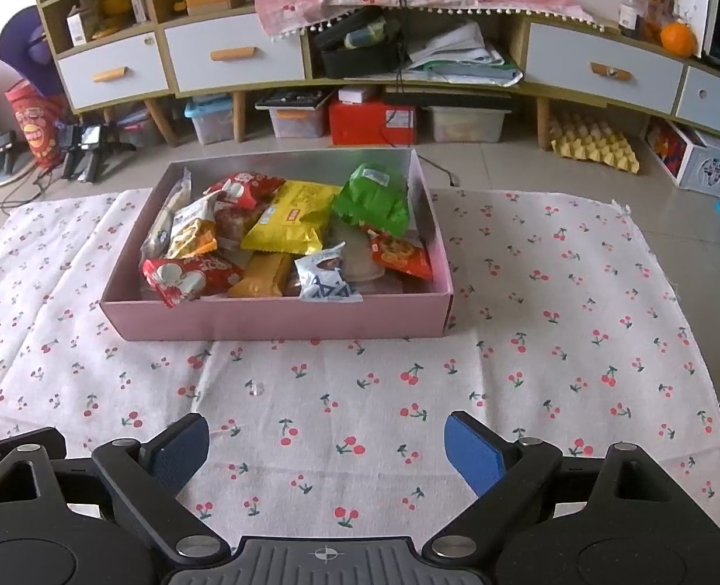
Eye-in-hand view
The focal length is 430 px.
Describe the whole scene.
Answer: An open pink box filled with colourful snack packets sits on a white cloth printed with cherries. Behind it is a low wooden cabinet with pale drawers, with tubs and other items stored underneath on a tiled floor. The two jaws of a black gripper reach in from the bottom of the view.
How far away does the surface at 364,137 sit from the point where this was shot? Roughly is fine. Use a full sentence.
Answer: From where the picture was taken, the surface at 364,137 is about 1126 millimeters away.
Can you tell how far the shallow pink cardboard box near 280,320 is from the camera? Roughly is fine. Use a full sentence.
Answer: The shallow pink cardboard box near 280,320 is at a depth of 292 millimeters.
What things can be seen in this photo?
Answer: There is an open box of packaged snacks, a patterned cloth, a cabinet with drawers, storage tubs, papers, an egg tray, an orange round object and a black gripper with blue pads.
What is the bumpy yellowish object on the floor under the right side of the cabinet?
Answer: An egg tray
am i right that the creased cherry-print cloth near 531,379 is further from camera than the surface at 611,41
Reply YES or NO.
Answer: NO
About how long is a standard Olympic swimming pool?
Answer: A standard Olympic swimming pool is 50 metres long.
